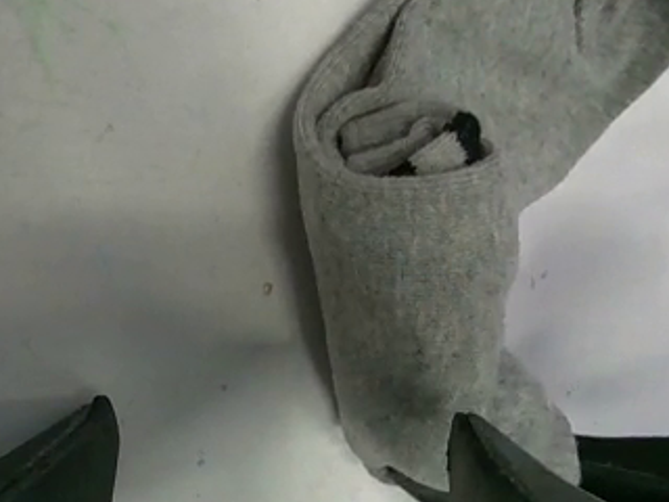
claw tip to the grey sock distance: 112 mm
